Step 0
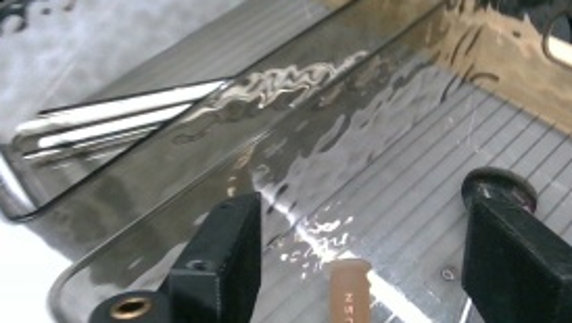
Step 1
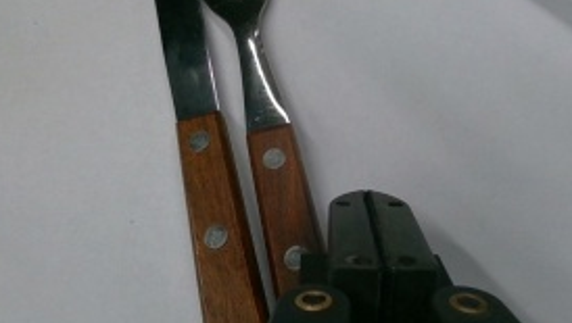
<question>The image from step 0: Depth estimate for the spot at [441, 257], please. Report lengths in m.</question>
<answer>Close to 0.214 m.</answer>
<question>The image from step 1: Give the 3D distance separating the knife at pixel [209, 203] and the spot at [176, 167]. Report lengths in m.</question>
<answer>The distance is about 0.020 m.</answer>
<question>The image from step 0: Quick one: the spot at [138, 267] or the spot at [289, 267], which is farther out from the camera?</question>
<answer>The spot at [289, 267] is further.</answer>
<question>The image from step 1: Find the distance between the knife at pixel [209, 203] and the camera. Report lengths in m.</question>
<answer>Around 0.115 m.</answer>
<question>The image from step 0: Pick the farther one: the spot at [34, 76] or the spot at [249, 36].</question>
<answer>Looks like the spot at [249, 36].</answer>
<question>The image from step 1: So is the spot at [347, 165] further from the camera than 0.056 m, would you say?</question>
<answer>Yes.</answer>
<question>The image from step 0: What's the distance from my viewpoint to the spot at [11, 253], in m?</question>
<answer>The depth is 0.261 m.</answer>
